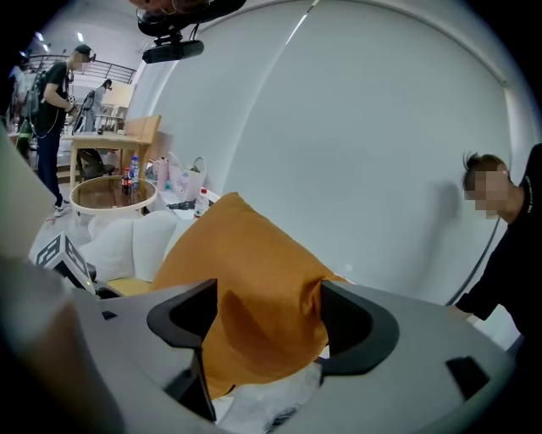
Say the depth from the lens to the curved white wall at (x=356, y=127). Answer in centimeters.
42.6 cm
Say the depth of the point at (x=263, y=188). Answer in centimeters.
64.7 cm
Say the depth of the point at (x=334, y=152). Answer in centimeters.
48.9 cm
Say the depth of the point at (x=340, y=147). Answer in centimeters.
47.5 cm
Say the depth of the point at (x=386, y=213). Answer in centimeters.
44.4 cm
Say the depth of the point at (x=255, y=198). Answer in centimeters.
67.5 cm
